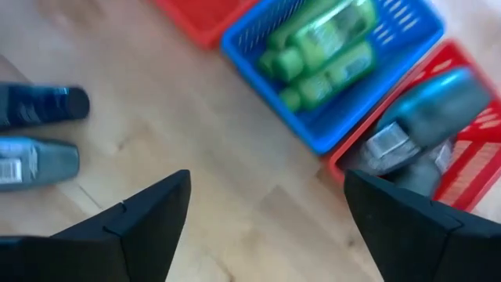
To get the blue basket @ [391, 70] out of the picture by the longest sideways route, do I slide it left or right? Answer: left
Relative to the red basket @ [470, 172], is steering to the left a move away from or toward it? Answer: away from
